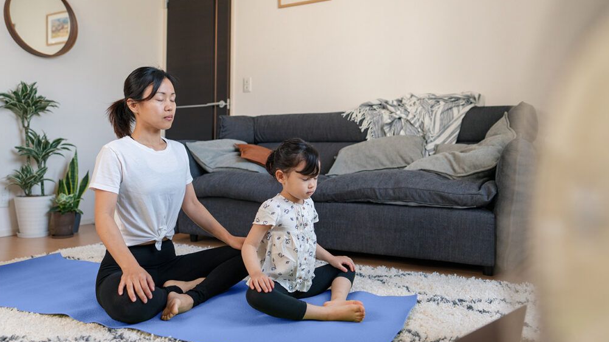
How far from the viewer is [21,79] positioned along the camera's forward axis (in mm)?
3262

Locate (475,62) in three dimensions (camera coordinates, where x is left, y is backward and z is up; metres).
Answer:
(-1.10, -3.07, 0.70)

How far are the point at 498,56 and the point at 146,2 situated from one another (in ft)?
10.0

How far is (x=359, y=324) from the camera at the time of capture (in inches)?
50.7

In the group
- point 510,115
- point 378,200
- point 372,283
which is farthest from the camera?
point 378,200

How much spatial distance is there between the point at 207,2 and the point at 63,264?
2.85m

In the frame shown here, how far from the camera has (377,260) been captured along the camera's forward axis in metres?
2.41

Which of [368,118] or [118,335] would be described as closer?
[118,335]

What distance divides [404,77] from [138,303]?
2544 mm

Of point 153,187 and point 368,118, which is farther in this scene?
point 368,118

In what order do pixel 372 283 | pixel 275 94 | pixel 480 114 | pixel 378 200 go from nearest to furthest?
pixel 372 283 → pixel 378 200 → pixel 480 114 → pixel 275 94

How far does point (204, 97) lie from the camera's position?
4189 mm

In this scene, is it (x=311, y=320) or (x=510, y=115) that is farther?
(x=311, y=320)

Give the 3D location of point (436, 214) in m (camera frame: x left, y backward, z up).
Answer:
(-0.58, -2.09, -0.19)

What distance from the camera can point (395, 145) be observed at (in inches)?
108

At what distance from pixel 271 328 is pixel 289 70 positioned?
2834 millimetres

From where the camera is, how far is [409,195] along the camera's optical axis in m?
2.16

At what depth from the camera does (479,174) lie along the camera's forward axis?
2182 millimetres

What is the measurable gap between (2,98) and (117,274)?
7.86 feet

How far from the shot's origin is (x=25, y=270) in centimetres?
194

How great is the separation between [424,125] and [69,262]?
2032mm

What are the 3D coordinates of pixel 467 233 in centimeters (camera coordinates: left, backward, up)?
(-69, -202, -26)

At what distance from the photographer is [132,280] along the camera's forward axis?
127 centimetres
